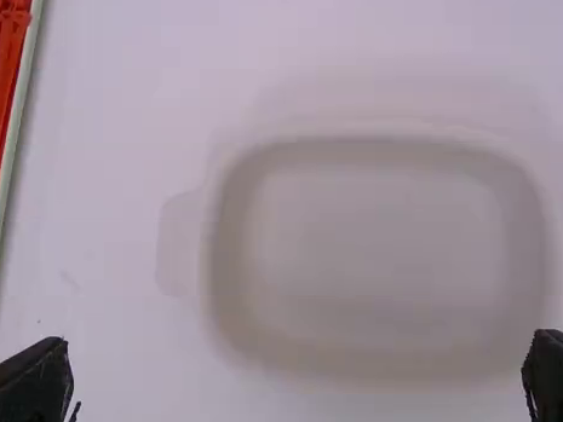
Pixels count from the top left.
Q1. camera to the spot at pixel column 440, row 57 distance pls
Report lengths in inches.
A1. 11.7 in

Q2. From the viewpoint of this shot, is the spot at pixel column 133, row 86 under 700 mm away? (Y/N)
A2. Y

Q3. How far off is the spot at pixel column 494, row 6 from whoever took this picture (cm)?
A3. 29.6 cm

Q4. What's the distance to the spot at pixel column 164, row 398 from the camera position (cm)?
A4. 30.2 cm

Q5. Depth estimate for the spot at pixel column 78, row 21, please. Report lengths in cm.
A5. 32.8 cm

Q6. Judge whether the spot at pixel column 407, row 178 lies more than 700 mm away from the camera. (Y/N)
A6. N

